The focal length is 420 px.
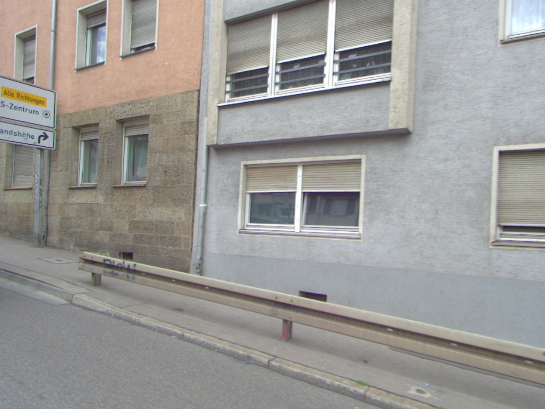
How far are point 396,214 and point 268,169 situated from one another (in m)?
2.69

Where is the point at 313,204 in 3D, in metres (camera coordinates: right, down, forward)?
(0.73, 0.00, 7.41)

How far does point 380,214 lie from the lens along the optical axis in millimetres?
6529

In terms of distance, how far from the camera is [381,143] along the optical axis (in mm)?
6617

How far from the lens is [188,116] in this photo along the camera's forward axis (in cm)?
908

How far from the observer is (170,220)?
362 inches

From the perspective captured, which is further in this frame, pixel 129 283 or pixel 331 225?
pixel 129 283

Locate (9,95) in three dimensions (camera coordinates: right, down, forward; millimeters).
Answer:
(-6441, -2551, 10985)

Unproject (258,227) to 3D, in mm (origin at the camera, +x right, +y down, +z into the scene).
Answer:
(-249, 418, 8016)

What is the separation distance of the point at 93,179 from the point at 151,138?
320cm

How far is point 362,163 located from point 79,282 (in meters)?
5.20

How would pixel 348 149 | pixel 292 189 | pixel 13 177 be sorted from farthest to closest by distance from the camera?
pixel 13 177 > pixel 292 189 > pixel 348 149

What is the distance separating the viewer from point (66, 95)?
1185 cm

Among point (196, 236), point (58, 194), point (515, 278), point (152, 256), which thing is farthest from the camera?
point (58, 194)

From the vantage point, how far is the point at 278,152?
25.4 ft

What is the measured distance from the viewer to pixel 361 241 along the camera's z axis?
667cm

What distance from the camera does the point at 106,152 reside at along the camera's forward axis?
34.9ft

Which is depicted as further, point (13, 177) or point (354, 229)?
point (13, 177)

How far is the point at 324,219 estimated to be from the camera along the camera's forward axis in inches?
285

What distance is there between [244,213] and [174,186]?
1.93m

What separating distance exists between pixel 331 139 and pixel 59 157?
320 inches

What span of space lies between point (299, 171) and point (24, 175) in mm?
9800
